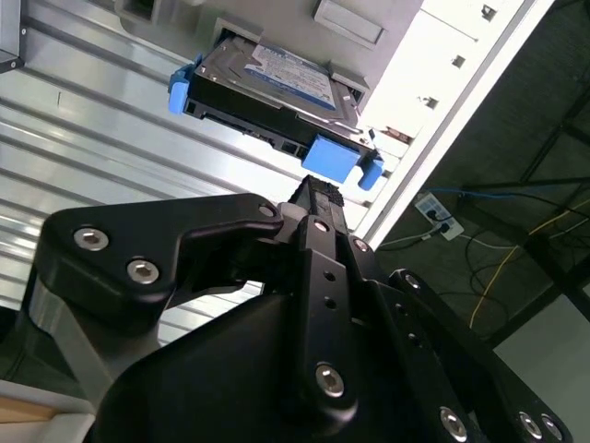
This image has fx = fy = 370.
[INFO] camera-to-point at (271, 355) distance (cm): 7.4
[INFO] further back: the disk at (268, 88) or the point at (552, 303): point at (552, 303)
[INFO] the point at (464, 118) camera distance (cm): 34.4
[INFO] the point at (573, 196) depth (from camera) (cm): 131.1
